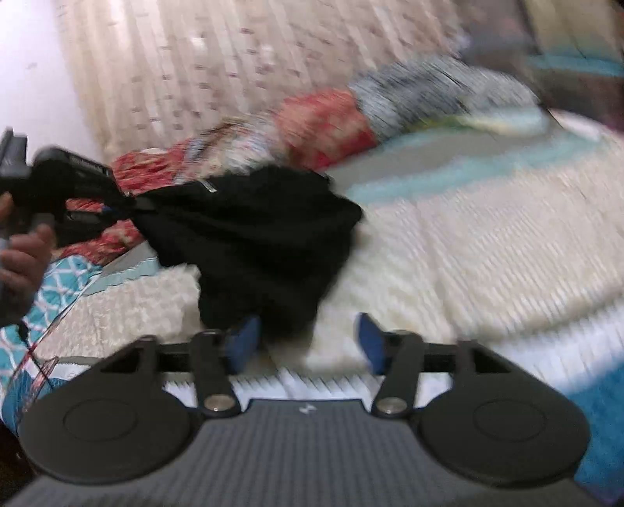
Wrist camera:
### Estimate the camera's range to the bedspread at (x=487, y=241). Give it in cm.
20.0

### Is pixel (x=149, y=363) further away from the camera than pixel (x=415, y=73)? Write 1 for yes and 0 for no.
0

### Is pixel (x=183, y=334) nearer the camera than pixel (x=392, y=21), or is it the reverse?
pixel (x=183, y=334)

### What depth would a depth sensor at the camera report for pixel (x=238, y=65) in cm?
114.3

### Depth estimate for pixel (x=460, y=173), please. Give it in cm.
34.9

